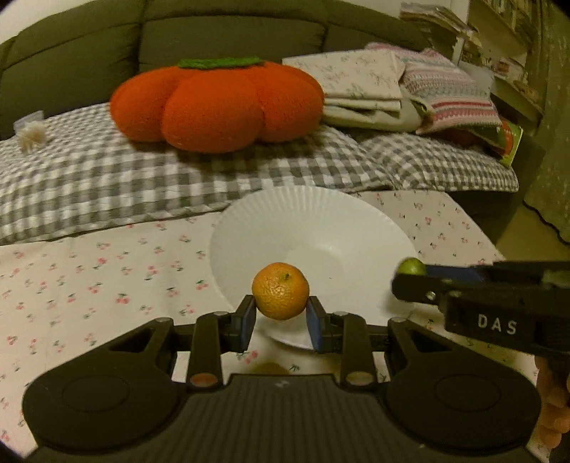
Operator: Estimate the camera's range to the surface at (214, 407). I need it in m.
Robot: 0.049
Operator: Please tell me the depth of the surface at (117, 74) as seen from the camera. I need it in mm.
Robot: 559
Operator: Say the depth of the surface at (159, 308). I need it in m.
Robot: 0.223
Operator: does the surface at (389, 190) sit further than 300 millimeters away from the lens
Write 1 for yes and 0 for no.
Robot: 1
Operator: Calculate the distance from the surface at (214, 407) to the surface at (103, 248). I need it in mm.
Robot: 302
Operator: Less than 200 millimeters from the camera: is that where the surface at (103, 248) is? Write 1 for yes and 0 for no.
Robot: 0
